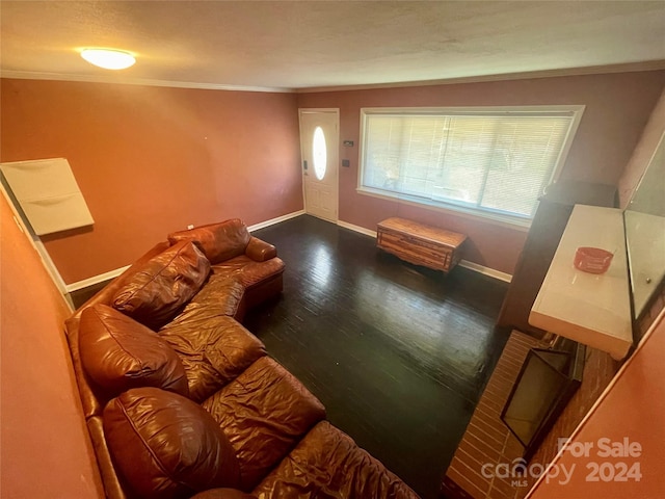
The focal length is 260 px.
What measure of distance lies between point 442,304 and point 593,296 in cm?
208

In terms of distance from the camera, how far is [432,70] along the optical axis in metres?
2.50

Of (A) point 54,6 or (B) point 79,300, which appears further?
(B) point 79,300

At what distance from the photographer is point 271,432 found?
56.5 inches

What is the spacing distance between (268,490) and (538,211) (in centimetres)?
266

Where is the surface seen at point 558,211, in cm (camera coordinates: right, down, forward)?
(183, -31, 211)

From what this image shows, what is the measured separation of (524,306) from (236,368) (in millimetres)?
2620

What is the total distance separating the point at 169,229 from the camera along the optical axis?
12.6ft

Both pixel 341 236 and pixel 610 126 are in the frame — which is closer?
pixel 610 126

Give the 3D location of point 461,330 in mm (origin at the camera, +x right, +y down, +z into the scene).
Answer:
(1320, 821, 2658)

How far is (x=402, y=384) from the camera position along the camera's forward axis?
2133 millimetres

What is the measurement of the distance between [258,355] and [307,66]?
2.41 meters

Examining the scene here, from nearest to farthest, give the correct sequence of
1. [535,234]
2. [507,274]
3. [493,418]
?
[493,418] < [535,234] < [507,274]

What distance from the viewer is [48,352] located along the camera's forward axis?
42.4 inches

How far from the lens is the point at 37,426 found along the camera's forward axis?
660 mm

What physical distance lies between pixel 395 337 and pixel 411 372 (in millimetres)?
398

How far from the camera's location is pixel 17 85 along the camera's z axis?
243cm

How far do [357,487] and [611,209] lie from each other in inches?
91.5

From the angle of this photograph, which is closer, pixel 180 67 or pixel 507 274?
pixel 180 67

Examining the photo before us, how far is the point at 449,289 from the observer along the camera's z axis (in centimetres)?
327

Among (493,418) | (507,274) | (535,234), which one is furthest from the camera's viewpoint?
(507,274)

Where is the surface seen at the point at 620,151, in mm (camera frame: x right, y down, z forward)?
(2686, -915, 2428)

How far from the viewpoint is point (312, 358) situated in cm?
235
